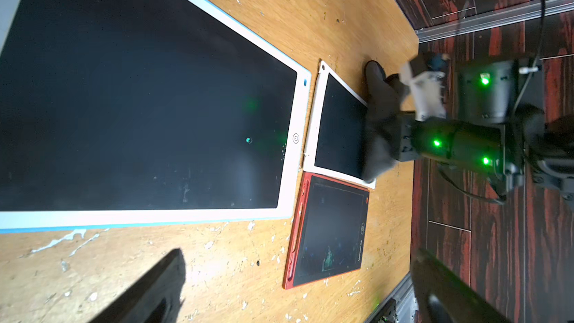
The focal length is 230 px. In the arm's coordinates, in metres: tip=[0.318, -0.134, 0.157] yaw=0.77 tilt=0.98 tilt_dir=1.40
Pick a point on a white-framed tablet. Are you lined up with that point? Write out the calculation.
White-framed tablet: at (336, 123)
Where the gripper would land if lowered vertically: (158, 199)
Gap right in the image ≈ 0.273 m
Gap up in the image ≈ 0.069 m
Image right, in the arm's axes = (cos(yaw), sin(yaw)) = (cos(0.77), sin(0.77)) = (0.718, 0.696)
Image up, in the arm's axes = (-sin(yaw), cos(yaw)) = (-0.696, 0.718)
Move = gap right · image right + gap up · image up = 0.273 · (0.718, 0.696) + 0.069 · (-0.696, 0.718) = (0.148, 0.240) m
New position = tip + move = (0.318, -0.134) + (0.148, 0.240) = (0.466, 0.106) m
Length of the move = √(0.148² + 0.240²) = 0.282 m
Lined up (within 0.02 m)? 0.282 ≥ 0.02, so no
